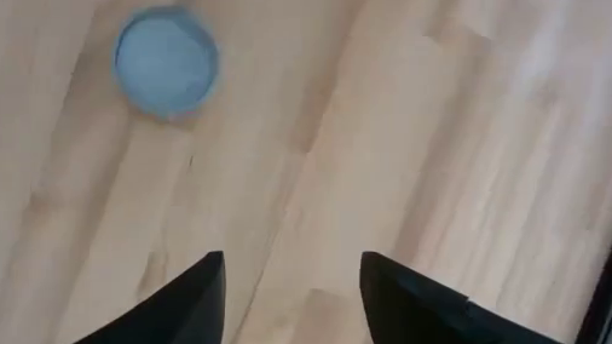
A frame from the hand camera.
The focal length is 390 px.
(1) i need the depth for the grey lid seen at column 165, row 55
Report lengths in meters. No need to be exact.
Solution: 0.28
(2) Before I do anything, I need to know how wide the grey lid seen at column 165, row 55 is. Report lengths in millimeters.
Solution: 73
